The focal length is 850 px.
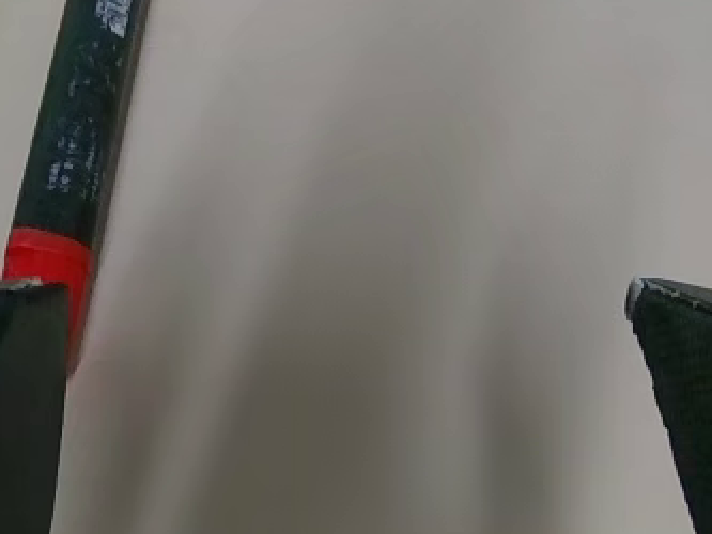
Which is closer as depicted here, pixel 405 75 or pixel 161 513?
pixel 161 513

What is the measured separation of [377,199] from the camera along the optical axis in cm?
18.7

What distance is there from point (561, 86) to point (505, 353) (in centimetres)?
7.4

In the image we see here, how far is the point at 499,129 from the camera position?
0.201 m

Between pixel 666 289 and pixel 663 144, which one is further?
pixel 663 144

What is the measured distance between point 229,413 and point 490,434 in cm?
5.0

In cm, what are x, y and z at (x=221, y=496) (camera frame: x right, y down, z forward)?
(-2.4, 4.1, 15.2)

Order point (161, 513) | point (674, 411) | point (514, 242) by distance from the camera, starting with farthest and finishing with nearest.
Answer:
point (514, 242), point (161, 513), point (674, 411)

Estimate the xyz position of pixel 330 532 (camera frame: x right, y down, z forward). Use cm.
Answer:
(-0.5, 4.7, 15.2)

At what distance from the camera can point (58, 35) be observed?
6.88 inches

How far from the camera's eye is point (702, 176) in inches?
8.15

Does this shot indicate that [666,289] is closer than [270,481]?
Yes

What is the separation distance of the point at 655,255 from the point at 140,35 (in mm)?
128

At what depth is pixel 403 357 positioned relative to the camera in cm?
17.1

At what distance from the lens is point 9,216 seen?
0.555 ft

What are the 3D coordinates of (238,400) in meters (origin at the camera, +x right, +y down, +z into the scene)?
(-0.023, 0.026, 0.162)

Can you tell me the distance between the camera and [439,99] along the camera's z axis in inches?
7.97

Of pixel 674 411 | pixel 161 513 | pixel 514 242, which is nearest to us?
pixel 674 411

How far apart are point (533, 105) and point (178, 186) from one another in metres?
0.088

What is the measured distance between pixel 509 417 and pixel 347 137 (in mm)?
71

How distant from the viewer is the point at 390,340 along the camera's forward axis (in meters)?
0.172

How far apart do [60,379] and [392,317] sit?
0.091m

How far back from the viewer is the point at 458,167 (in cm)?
19.5
